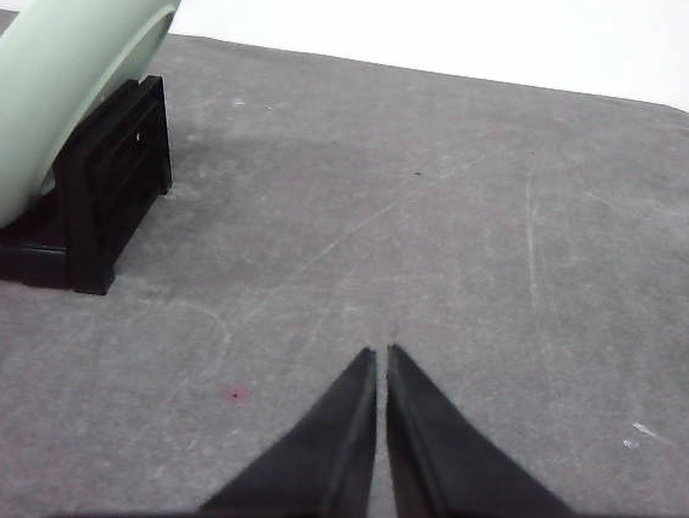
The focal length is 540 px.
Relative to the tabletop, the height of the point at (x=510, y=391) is 0.000 metres.
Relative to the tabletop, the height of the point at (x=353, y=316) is 0.000 metres.
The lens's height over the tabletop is 0.203 metres.
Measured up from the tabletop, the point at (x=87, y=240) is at 0.032 metres.
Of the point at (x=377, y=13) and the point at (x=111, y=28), the point at (x=111, y=28) is higher.
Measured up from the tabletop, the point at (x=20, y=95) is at 0.115 metres.
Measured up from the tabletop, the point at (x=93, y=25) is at 0.136 metres.
